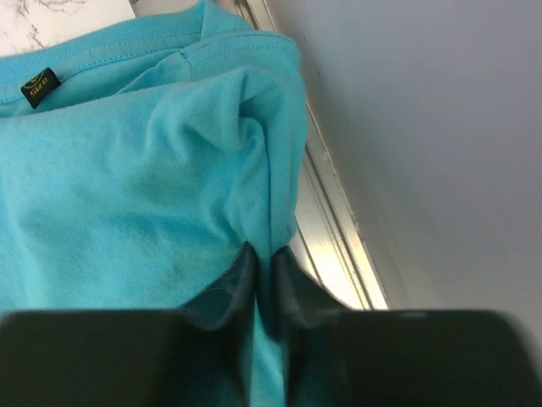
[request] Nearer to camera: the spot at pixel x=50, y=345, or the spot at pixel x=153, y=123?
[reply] spot at pixel x=50, y=345
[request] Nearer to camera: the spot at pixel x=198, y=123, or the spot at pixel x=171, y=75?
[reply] spot at pixel x=198, y=123
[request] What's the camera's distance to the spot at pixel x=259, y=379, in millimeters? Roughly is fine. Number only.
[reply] 147
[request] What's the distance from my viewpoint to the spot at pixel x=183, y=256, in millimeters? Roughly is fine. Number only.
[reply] 140
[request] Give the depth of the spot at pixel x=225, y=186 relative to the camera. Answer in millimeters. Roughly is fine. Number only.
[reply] 140
